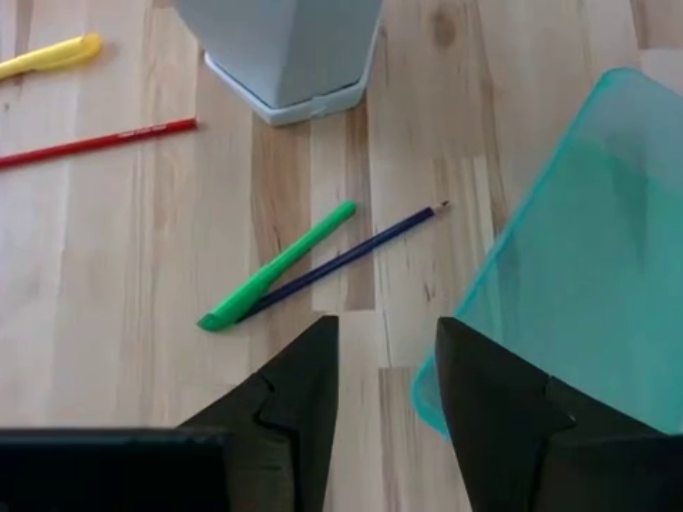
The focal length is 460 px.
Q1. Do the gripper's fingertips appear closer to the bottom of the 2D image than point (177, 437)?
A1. no

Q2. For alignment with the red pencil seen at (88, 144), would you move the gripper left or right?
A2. left

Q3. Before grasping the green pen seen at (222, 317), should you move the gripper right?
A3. no

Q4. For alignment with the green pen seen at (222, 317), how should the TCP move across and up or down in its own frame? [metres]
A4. 0.10 left / 0.09 down

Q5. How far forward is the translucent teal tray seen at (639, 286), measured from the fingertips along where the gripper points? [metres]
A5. 0.21

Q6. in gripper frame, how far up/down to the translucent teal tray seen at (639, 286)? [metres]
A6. 0.07 down

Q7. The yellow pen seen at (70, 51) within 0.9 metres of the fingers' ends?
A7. yes

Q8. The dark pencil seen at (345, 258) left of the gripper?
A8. yes

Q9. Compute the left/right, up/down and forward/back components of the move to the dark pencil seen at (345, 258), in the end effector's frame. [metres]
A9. 0.02 left / 0.05 down / 0.21 forward

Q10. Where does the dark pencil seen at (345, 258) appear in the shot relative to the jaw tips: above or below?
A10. above

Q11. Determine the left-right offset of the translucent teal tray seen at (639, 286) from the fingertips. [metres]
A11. 0.19 right

